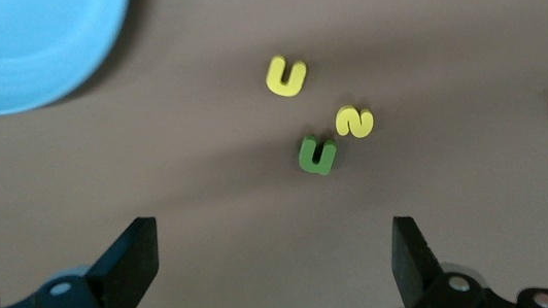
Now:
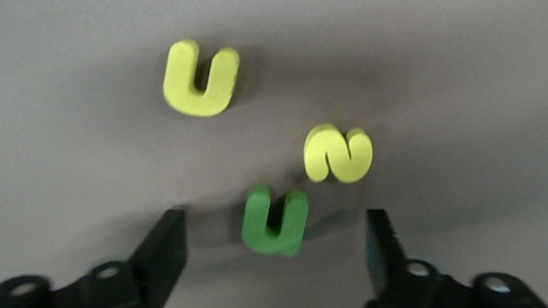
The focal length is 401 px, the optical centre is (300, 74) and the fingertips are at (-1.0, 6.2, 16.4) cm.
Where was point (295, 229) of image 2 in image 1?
[327, 161]
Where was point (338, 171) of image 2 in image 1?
[354, 131]
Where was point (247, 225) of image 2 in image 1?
[301, 155]
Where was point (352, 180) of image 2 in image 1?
[361, 136]
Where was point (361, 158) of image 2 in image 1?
[367, 124]
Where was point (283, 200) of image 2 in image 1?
[323, 144]
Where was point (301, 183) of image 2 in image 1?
[333, 136]
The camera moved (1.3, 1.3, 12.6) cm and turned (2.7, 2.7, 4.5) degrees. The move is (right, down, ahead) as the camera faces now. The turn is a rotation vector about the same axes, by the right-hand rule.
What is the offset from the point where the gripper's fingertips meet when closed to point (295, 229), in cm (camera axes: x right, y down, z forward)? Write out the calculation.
In image 1: (327, 161)
Lens distortion: small
Corrected for the turn = (327, 161) rotated by (-2.7, -2.7, -4.5) degrees = (316, 179)
Parallax in y = 179 - 229 = -50 px
Pixels from centre = 179 - 74 = 105 px
Depth = (focal length · move down - pixels from centre · move ahead) / parallax = (401 · 1.3 - 105 · 12.6) / (-50) = (521.3 - 1323) / (-50) = -801.7 / (-50) = 16.0 cm
Right of the camera = (x - centre x) · depth / focal length = (295 - 300) · 16.0 / 401 = -0.2 cm
Down from the camera = (y - centre y) · depth / focal length = (229 - 74) · 16.0 / 401 = 6.2 cm
From the fingertips = (right, down, depth) - fingertips = (-0.2, 6.2, 16.0) - (-1.0, 6.2, 16.4) = (0.8, 0.0, -0.4) cm
If I closed now, would that point be between the fingertips? yes
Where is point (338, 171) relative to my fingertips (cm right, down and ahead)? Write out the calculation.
In image 1: (354, 131)
Lens distortion: small
Corrected for the turn = (354, 131) rotated by (-2.7, -2.7, -4.5) degrees = (340, 146)
Parallax in y = 146 - 171 = -25 px
Pixels from centre = 146 - 74 = 72 px
Depth = (focal length · move down - pixels from centre · move ahead) / parallax = (401 · 1.3 - 72 · 12.6) / (-25) = (521.3 - 907.2) / (-25) = -385.9 / (-25) = 15.4 cm
Right of the camera = (x - centre x) · depth / focal length = (338 - 300) · 15.4 / 401 = 1.5 cm
Down from the camera = (y - centre y) · depth / focal length = (171 - 74) · 15.4 / 401 = 3.7 cm
From the fingertips = (right, down, depth) - fingertips = (1.5, 3.7, 15.4) - (-1.0, 6.2, 16.4) = (2.5, -2.5, -1.0) cm
If I closed now, would that point be between the fingertips? no
